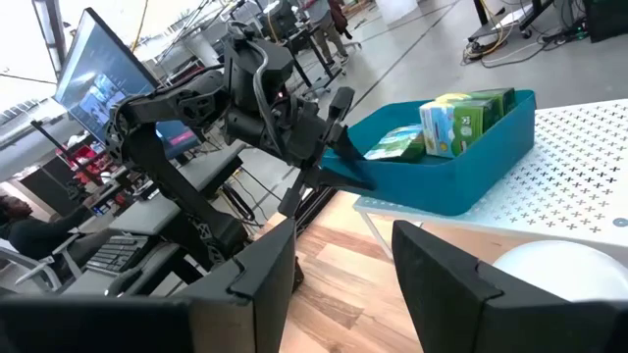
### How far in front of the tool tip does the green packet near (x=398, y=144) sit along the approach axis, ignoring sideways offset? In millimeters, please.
383 mm.

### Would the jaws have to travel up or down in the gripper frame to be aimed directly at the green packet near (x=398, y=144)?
Down.

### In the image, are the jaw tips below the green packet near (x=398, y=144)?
Yes.

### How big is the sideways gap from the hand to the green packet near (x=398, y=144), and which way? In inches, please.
Right by 4.7 in.

